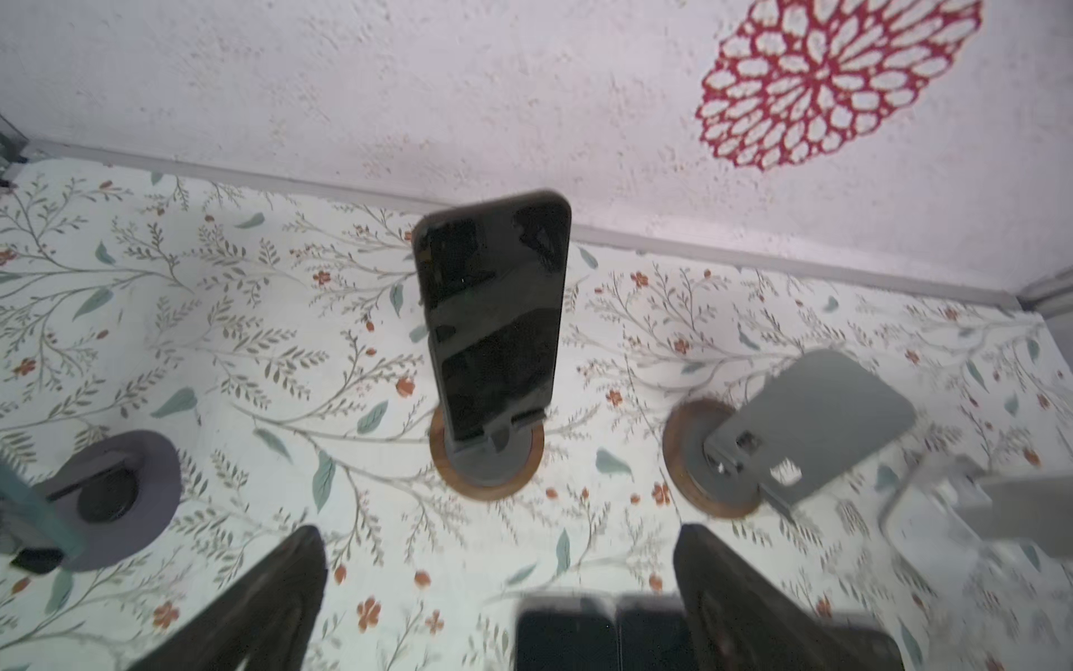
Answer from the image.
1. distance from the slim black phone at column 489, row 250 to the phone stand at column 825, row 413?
They're about 23.3cm apart.
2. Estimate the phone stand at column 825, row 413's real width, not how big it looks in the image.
roughly 7.6cm
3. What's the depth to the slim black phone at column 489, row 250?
It's roughly 16.1cm from the lens.
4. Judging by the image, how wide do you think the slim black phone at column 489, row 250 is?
Looks like 7.0cm.
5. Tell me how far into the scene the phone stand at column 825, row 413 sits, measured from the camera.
The phone stand at column 825, row 413 sits about 23.3cm away.
